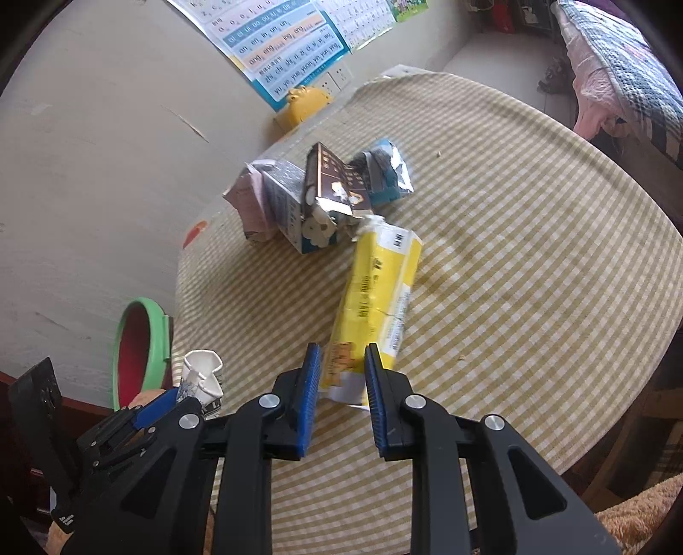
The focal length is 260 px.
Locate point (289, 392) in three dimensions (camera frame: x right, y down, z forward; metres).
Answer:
(-0.019, 0.038, 0.089)

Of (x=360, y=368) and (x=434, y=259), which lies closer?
(x=360, y=368)

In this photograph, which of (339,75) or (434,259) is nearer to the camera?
(434,259)

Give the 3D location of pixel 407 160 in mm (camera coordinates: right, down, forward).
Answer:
(67, -131, 242)

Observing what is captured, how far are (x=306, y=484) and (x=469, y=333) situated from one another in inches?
6.75

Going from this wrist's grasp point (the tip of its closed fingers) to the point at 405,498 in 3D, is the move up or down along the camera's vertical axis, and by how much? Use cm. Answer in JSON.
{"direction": "down", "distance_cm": 10.8}

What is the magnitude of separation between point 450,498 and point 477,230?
188 millimetres

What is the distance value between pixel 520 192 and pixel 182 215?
0.68 metres

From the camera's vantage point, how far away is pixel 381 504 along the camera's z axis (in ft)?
0.45

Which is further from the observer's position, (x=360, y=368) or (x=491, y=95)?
(x=491, y=95)

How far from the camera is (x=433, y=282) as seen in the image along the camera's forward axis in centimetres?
18.6

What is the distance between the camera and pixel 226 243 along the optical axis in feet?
1.10

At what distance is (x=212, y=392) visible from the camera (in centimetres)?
18.9

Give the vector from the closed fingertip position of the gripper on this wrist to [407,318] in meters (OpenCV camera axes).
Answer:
(0.046, -0.014, 0.056)

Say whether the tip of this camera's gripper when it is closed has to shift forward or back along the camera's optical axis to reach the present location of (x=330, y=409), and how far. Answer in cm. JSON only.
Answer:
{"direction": "forward", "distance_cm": 5.6}

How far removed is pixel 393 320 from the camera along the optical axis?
0.476 feet

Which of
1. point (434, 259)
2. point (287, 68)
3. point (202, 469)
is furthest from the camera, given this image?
point (287, 68)

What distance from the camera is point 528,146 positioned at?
183mm

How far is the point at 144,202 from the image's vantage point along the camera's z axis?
462 mm

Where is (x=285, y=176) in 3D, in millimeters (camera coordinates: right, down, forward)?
(-53, -104, 227)

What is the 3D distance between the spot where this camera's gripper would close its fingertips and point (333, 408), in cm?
7.9

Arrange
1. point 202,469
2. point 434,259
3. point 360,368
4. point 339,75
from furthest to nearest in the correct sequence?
1. point 339,75
2. point 434,259
3. point 360,368
4. point 202,469

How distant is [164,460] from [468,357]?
171 millimetres

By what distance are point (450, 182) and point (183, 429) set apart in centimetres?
25.2

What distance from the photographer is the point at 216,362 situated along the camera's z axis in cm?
20.9

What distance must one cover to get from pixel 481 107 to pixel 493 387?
29.8 centimetres

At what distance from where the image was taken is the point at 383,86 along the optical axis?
307 mm
